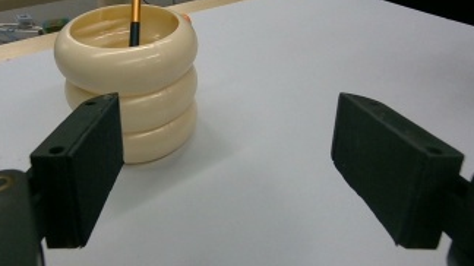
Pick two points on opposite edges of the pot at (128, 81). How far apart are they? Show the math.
True span: about 12.6 cm
Opposite edges: (86, 12), (195, 124)
Span in the image = sqrt((195 - 86)^2 + (124 - 12)^2) = 156 px
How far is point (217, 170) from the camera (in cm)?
24.6
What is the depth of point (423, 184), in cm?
6.9
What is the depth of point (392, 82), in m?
0.355
